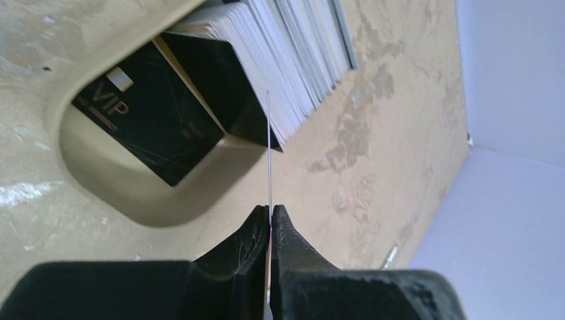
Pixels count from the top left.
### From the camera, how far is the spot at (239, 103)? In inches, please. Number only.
7

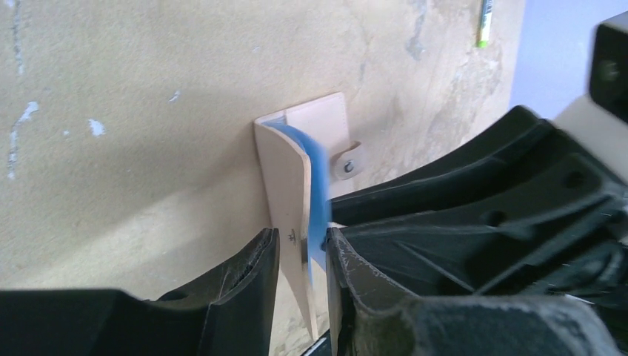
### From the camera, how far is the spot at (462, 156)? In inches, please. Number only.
7

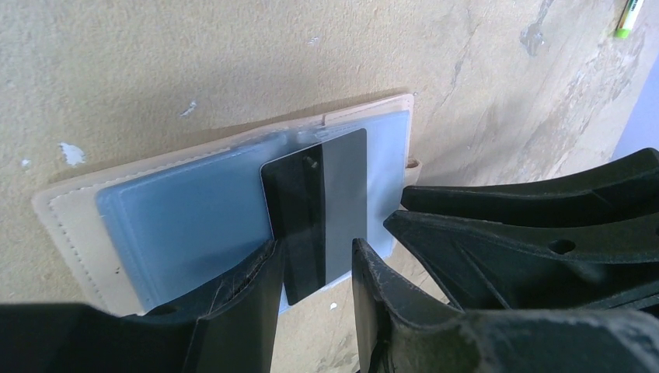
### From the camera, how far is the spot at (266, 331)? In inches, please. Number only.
4

